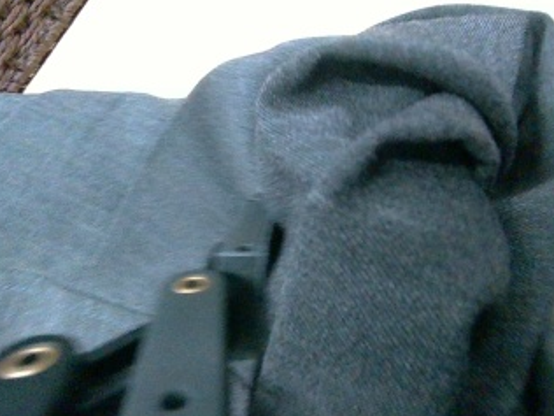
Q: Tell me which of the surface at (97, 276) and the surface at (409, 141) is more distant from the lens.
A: surface at (97, 276)
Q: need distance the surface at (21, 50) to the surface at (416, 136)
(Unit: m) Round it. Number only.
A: 0.30
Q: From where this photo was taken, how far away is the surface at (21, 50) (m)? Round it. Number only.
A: 0.27
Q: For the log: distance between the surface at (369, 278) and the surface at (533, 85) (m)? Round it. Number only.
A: 0.05
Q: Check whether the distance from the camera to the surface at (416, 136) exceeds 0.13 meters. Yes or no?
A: no
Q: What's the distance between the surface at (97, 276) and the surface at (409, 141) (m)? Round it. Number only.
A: 0.08
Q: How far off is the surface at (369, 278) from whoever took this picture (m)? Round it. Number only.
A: 0.06
